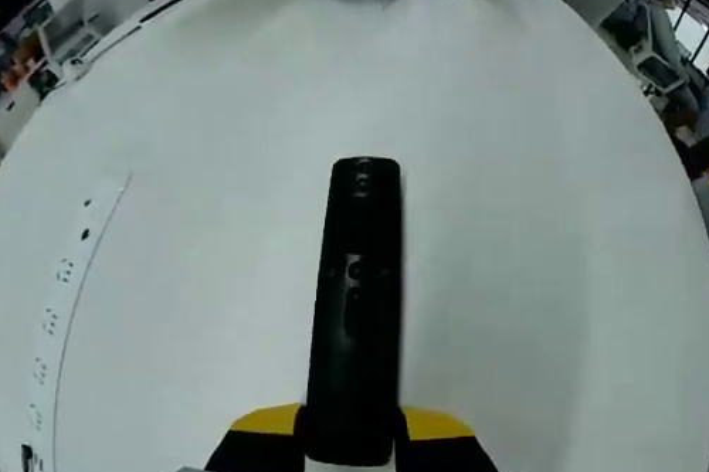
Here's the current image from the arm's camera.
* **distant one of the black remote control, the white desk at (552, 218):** the white desk
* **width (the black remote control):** 36 millimeters
